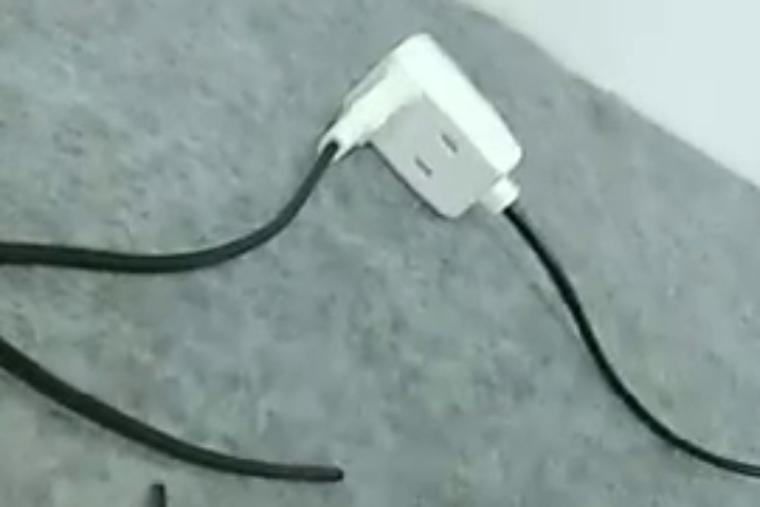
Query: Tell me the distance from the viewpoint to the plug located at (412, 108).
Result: 36.8 cm.
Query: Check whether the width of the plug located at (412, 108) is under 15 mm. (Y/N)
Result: N.
